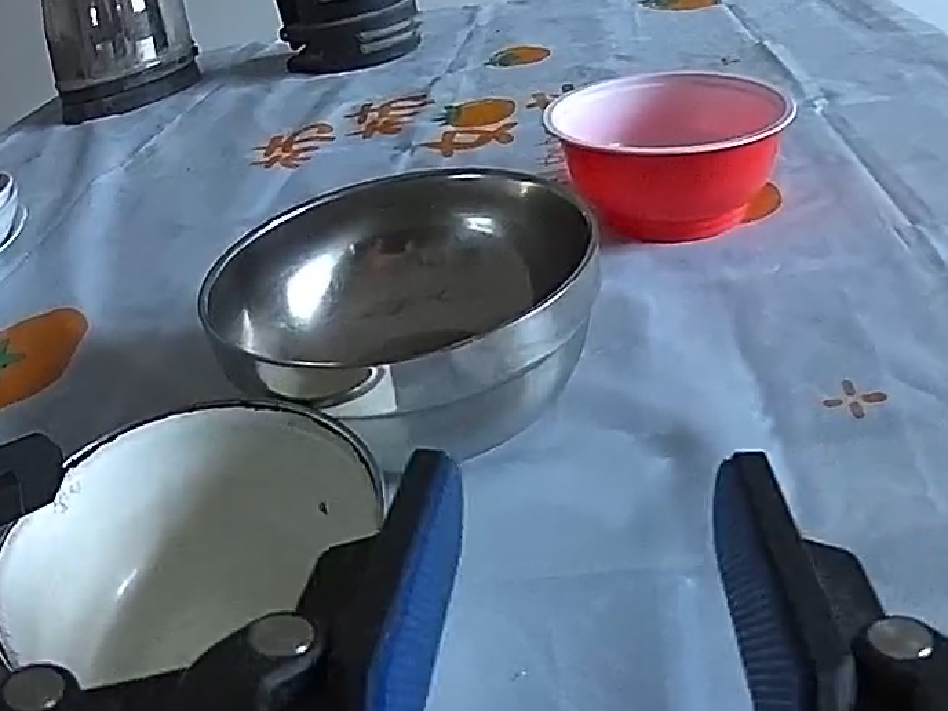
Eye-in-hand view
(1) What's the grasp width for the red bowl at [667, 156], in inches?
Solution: 3.5 in
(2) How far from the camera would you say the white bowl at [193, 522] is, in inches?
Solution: 8.7 in
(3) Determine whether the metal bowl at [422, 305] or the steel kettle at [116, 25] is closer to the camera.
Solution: The metal bowl
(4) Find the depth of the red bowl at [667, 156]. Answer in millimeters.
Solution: 341 mm
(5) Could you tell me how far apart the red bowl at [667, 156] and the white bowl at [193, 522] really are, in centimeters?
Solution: 22.4 cm
